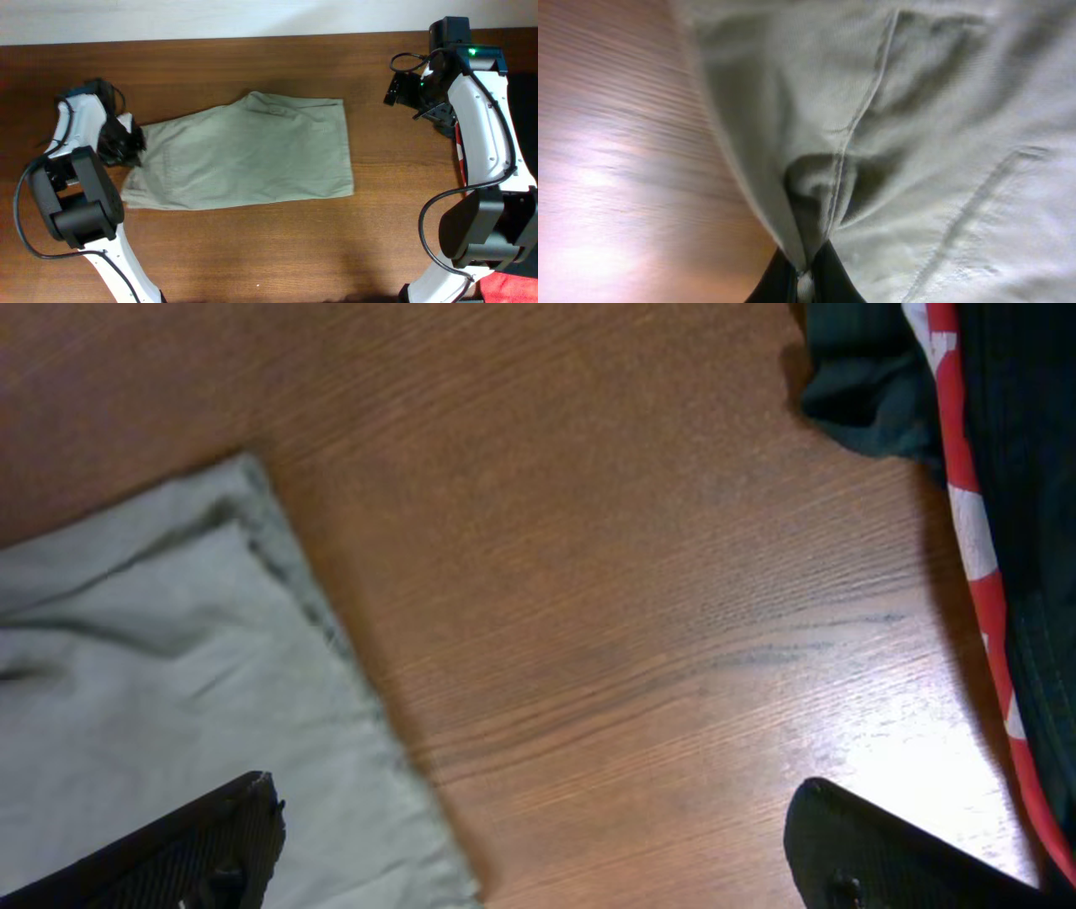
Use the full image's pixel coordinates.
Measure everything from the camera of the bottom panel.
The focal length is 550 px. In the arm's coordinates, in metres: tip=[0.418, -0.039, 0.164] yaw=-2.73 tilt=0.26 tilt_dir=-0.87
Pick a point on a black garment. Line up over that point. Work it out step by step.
Black garment: at (866, 379)
Going straight down, the gripper lands at: (562, 611)
Gap right in the image ≈ 0.125 m
Gap up in the image ≈ 0.103 m
Image right, in the arm's axes = (cos(yaw), sin(yaw)) = (cos(-2.73), sin(-2.73)) = (-0.916, -0.400)
Image up, in the arm's axes = (-sin(yaw), cos(yaw)) = (0.400, -0.916)
Move = gap right × image right + gap up × image up = 0.125 × (-0.916, -0.400) + 0.103 × (0.400, -0.916) = (-0.073, -0.144) m
Target = tip + move = (0.418, -0.039) + (-0.073, -0.144) = (0.345, -0.183) m
Distance to move = √((-0.073)² + (-0.144)²) = 0.161 m
Lined up before the move (within 0.02 m)? 0.161 ≥ 0.02, so no
